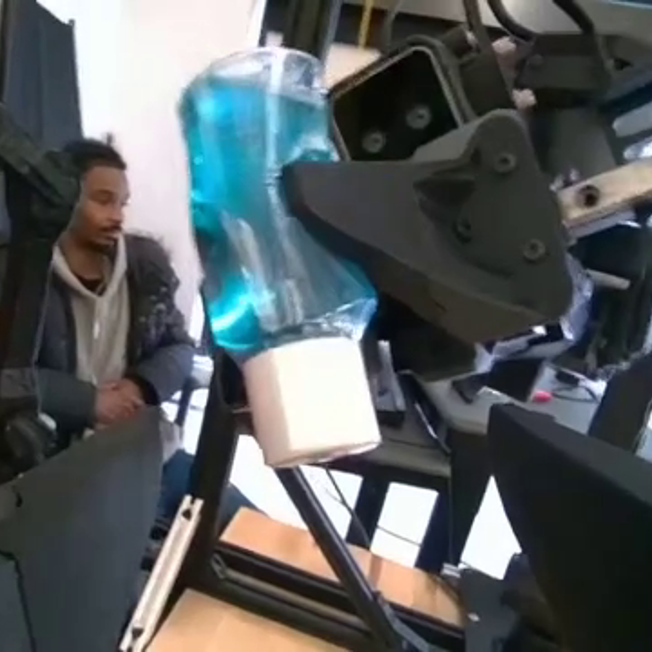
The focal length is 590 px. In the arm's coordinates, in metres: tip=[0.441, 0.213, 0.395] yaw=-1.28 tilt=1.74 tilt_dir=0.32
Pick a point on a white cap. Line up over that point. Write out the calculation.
White cap: at (314, 399)
Spot straight below the gripper: (336, 424)
Gap right in the picture ~ -0.007 m
Gap up in the picture ~ -0.008 m (measured parallel to the ground, though from here the point appears above the landing spot)
Picture right, in the arm's axes = (cos(yaw), sin(yaw)) = (cos(-1.28), sin(-1.28)) = (0.287, -0.958)
Picture up, in the arm's axes = (-sin(yaw), cos(yaw)) = (0.958, 0.287)
Move = gap right * picture right + gap up * picture up = -0.007 * (0.287, -0.958) + (-0.008) * (0.958, 0.287) = (-0.010, 0.004) m
Target = tip + move = (0.441, 0.213) + (-0.010, 0.004) = (0.431, 0.217) m
Distance to move = sqrt((-0.010)**2 + 0.004**2) = 0.011 m
Lined up before the move (within 0.02 m)? 0.011 < 0.02, so yes
